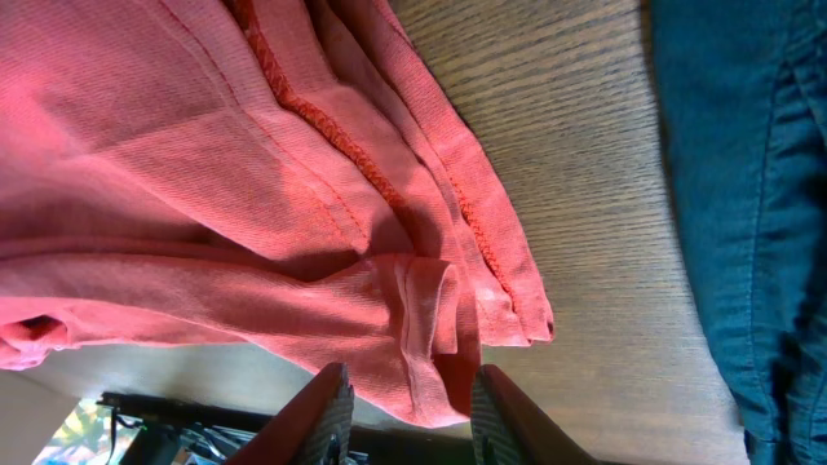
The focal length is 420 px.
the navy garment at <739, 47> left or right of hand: right
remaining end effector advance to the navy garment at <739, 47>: 0.4 inches
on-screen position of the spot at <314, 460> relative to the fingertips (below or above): below
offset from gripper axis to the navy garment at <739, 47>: right by 2.3 inches, up by 2.8 inches
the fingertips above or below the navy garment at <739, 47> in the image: below
